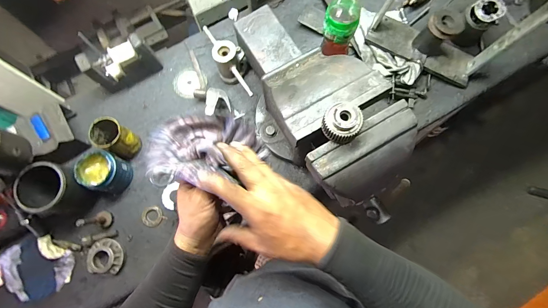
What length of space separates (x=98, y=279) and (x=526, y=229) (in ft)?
6.390

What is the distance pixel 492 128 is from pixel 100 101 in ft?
5.826

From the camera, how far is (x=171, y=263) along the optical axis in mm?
418

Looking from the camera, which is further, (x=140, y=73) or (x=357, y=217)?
(x=357, y=217)

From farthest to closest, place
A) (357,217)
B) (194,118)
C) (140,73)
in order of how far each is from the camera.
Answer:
(357,217), (140,73), (194,118)

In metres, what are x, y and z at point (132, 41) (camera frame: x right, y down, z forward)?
(-0.352, -0.281, 0.695)

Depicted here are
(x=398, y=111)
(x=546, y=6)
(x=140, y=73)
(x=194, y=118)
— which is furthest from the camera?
(x=140, y=73)

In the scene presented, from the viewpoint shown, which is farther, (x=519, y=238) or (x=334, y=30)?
(x=519, y=238)

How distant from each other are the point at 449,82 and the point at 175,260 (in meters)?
0.842

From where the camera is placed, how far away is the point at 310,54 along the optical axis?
0.619 metres

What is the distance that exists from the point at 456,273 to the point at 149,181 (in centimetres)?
147.6

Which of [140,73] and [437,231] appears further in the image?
[437,231]

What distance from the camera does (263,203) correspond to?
12.57 inches

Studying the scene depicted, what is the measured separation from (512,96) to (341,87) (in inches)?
61.33

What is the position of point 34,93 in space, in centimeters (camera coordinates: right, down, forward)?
(-73.1, -18.5, 84.5)

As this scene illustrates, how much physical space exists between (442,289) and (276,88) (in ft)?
1.359

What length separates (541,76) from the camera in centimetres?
147.9

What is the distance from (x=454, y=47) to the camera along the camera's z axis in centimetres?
80.1

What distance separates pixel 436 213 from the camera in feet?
4.771

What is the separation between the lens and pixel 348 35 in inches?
25.47

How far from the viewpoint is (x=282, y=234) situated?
0.318 m

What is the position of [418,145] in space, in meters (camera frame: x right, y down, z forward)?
(0.801, -0.044, 1.558)

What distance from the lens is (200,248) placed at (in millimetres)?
404
